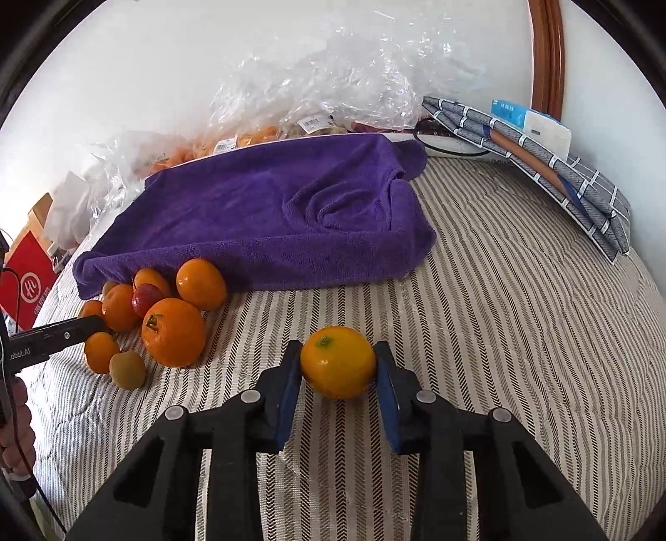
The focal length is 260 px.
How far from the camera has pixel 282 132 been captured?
0.340 m

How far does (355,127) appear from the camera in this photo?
31.8cm

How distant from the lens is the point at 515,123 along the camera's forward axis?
0.247 m

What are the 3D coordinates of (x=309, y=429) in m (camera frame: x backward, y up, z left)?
(-0.106, -0.069, 0.013)

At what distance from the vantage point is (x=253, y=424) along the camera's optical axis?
66 millimetres

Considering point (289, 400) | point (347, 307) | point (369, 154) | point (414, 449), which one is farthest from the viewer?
point (369, 154)

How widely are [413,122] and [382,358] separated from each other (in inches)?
11.27

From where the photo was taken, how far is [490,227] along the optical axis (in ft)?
0.625

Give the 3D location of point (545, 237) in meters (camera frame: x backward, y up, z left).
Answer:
(-0.176, 0.041, -0.190)

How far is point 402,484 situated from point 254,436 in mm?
71

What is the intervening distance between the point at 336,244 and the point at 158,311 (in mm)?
110

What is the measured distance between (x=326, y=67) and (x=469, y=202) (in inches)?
12.70

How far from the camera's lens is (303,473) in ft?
0.298

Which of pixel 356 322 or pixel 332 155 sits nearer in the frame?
pixel 356 322

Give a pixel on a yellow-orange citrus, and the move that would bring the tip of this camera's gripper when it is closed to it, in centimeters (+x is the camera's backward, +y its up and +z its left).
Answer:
(338, 361), offset (3.5, 0.7, 0.1)

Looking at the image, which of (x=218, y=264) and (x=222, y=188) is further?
(x=222, y=188)

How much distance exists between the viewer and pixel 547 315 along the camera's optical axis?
12.8 centimetres

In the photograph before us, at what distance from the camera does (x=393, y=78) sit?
24.9cm
